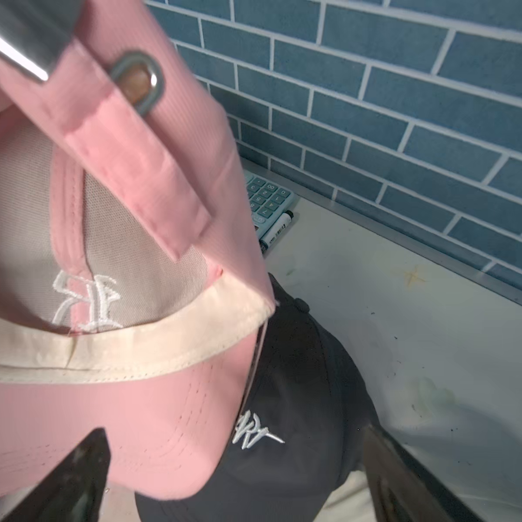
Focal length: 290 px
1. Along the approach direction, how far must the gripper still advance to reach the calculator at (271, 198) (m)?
That'd be 0.374 m.
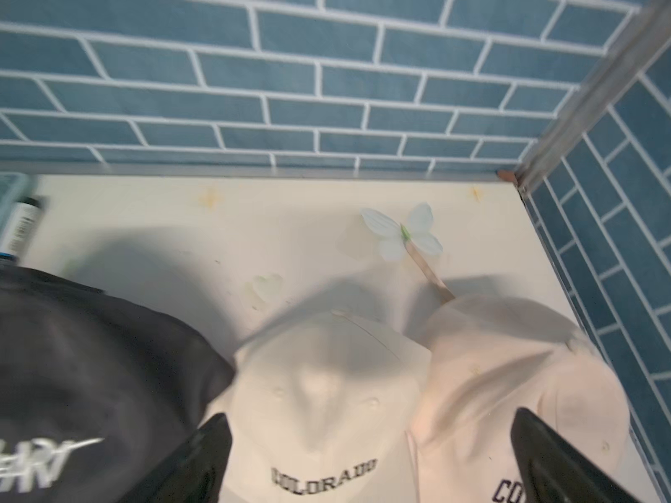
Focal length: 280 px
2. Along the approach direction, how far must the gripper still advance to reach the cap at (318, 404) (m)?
That'd be 0.073 m.
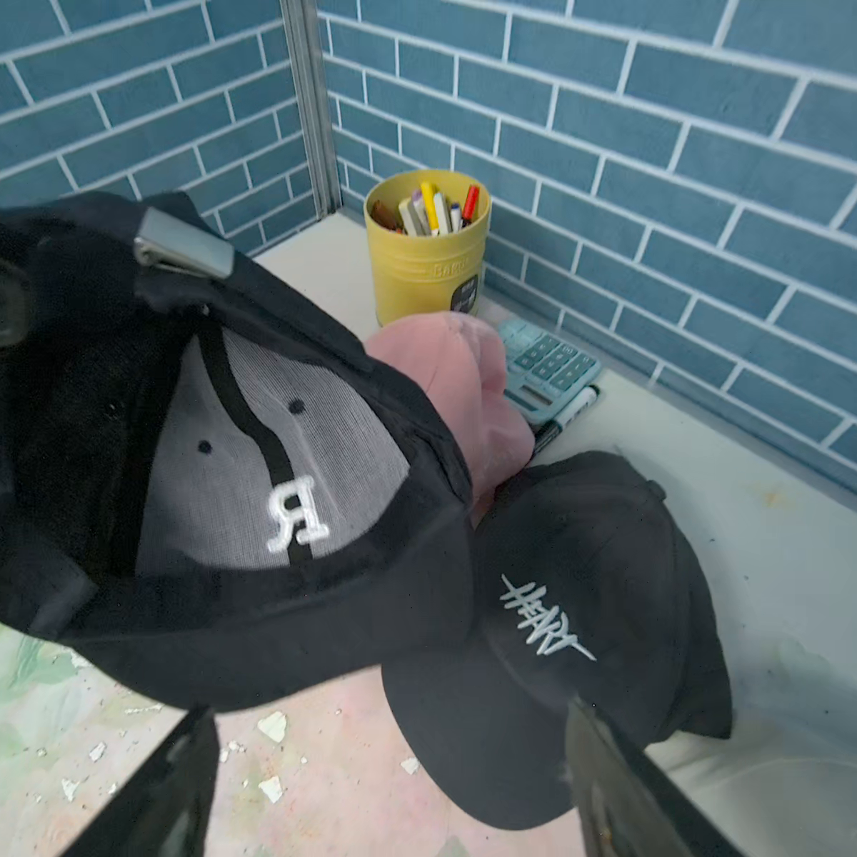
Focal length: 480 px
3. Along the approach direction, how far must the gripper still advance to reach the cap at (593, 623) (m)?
That'd be 0.183 m.
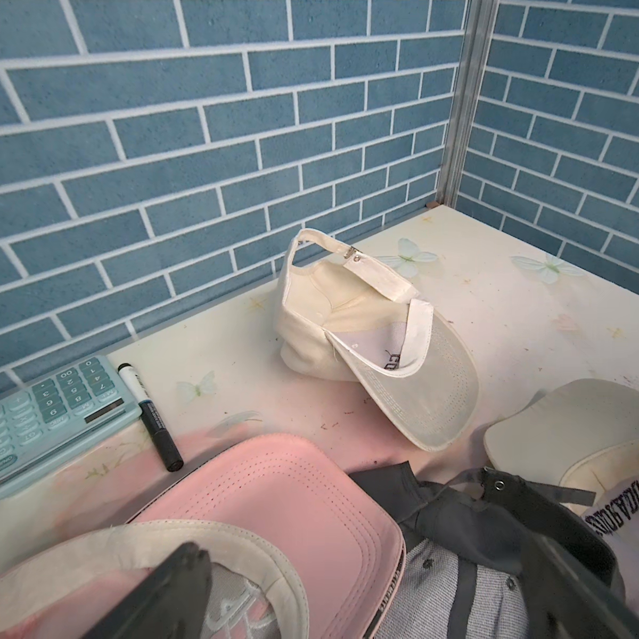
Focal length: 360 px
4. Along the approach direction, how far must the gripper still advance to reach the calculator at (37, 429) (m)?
That'd be 0.193 m.
